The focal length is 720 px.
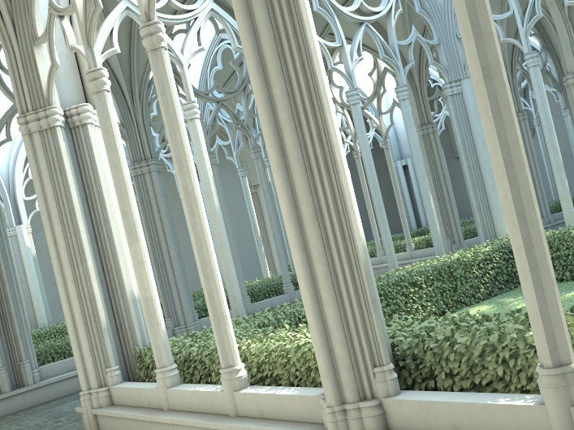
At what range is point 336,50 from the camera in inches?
909

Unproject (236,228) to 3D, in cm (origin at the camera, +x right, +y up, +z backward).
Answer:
(-221, -59, -3159)

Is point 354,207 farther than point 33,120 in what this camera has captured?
No

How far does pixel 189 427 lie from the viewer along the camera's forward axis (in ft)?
22.8

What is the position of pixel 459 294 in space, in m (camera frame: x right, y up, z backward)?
(2.81, -1.30, -11.75)

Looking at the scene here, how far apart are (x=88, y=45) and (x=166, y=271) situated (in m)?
7.64

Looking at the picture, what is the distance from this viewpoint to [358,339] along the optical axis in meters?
5.12

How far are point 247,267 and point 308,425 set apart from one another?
85.3 feet

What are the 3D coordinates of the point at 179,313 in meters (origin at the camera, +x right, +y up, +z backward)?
(-2.20, -2.03, -14.68)

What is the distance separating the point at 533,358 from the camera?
15.2 feet

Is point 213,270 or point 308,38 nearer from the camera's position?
point 308,38

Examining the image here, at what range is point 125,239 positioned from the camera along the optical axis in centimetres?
935

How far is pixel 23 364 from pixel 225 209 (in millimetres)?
5526

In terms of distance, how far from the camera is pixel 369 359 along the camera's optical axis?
5091 millimetres

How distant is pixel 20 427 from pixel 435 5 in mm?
10549

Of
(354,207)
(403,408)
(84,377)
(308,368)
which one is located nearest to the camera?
(403,408)

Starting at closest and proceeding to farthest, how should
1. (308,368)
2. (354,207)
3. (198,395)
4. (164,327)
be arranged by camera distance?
1. (354,207)
2. (308,368)
3. (198,395)
4. (164,327)

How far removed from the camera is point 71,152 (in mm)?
9012

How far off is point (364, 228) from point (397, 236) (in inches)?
252

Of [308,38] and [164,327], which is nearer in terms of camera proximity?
[308,38]

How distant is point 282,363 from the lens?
6.66 metres

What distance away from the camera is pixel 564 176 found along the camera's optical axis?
12955 millimetres

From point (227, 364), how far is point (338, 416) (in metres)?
1.73
